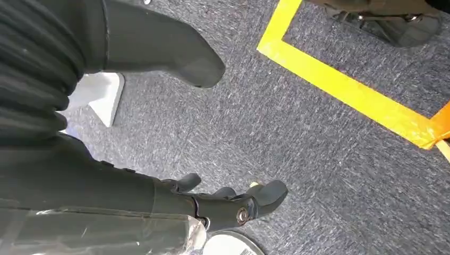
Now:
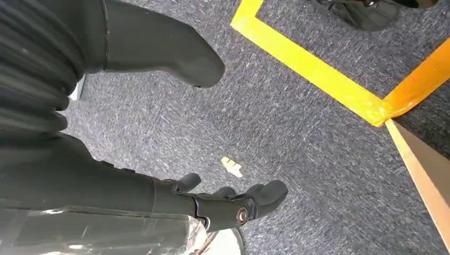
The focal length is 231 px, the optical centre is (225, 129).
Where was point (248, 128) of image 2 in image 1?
[278, 152]
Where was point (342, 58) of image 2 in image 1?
[378, 76]
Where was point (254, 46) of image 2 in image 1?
[282, 69]
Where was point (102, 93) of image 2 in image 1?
[132, 119]
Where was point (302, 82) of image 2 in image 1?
[335, 103]
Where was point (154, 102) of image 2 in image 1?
[182, 127]
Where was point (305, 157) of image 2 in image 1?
[343, 183]
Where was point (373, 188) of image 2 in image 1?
[427, 220]
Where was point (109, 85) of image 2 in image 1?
[140, 111]
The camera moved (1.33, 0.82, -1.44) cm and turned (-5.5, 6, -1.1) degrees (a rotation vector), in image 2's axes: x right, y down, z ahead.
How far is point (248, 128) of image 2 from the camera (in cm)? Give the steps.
In image 1: (278, 152)
Lens distortion: small
Without the rotation = (278, 152) rotated by (5.5, -6, 1.1) degrees = (253, 130)
Parallax in x = 253 - 248 = 5 px, too small to triangulate
Estimated depth ≈ 78.2 cm
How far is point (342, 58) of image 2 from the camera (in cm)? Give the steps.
In image 1: (378, 76)
Lens distortion: small
Without the rotation = (378, 76) rotated by (5.5, -6, 1.1) degrees = (350, 59)
Parallax in x = 350 - 342 = 8 px, too small to triangulate
Estimated depth ≈ 60.2 cm
